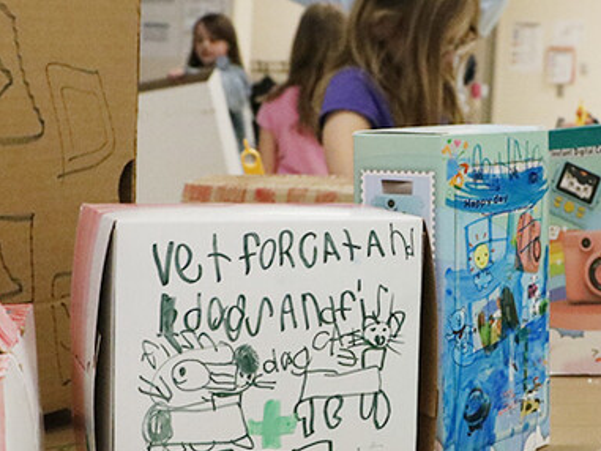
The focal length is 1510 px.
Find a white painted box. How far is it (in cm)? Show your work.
Position in the image: (246, 366)
Edges: (74, 352), (418, 372)
Size in the image = √((418 - 74)² + (372 - 352)²) = 345 px
True size ≈ 18.9 cm
Distance = focal length · true size / size in the image = 1510 · 18.9 / 345 = 82.7 cm
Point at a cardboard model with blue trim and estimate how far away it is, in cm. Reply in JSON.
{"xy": [477, 276], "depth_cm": 91.6}
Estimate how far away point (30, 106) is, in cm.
98.7
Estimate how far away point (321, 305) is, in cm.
84.0
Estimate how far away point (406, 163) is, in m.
0.908
